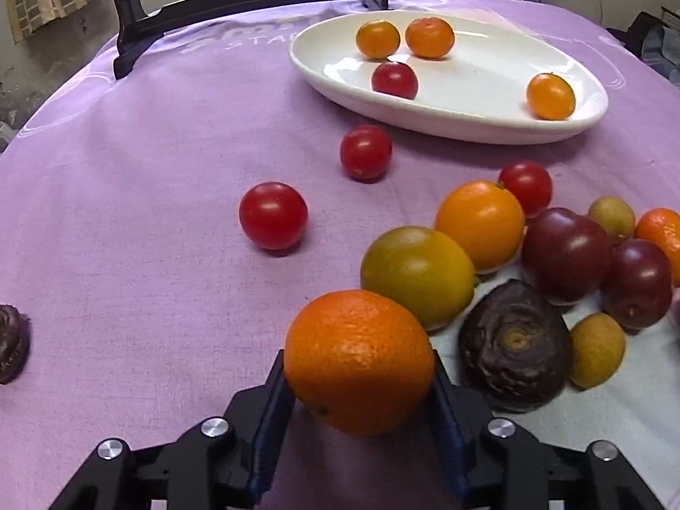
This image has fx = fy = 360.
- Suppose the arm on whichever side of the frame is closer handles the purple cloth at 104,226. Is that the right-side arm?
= no
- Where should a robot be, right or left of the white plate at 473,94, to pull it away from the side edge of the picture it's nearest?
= left
